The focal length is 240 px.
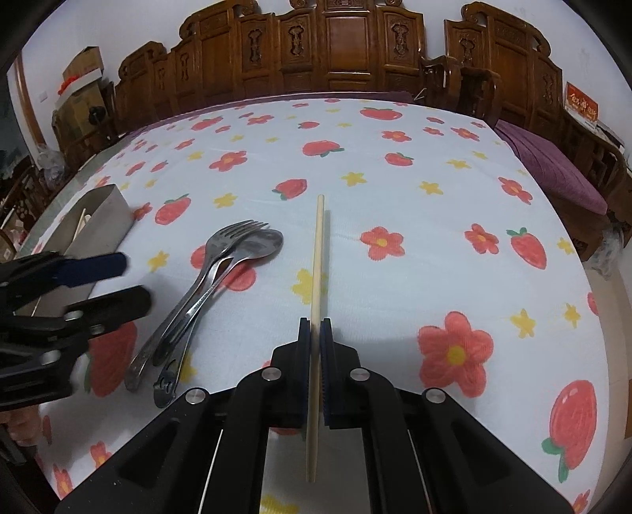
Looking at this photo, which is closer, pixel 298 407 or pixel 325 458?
pixel 298 407

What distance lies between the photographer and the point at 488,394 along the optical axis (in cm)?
10.4

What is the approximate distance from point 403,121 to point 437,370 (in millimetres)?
394

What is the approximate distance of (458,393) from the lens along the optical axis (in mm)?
109

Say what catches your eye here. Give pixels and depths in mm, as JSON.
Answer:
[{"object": "pale wooden chopstick", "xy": [317, 253], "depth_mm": 167}]

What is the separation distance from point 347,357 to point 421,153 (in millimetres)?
284

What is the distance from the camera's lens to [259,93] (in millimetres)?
978

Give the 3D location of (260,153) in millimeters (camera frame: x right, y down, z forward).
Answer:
(-74, -152, 297)

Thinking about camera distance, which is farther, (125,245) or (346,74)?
(346,74)

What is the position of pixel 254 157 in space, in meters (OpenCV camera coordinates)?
(-0.078, -0.142, 0.290)

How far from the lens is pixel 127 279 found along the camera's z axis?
185 mm

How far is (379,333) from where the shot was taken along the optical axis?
13.9 cm

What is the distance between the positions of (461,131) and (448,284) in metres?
0.350

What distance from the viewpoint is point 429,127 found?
1.089ft

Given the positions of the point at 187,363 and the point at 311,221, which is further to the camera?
the point at 311,221

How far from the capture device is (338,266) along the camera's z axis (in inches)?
6.78

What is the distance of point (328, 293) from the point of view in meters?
0.160

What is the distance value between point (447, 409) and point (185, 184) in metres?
0.337
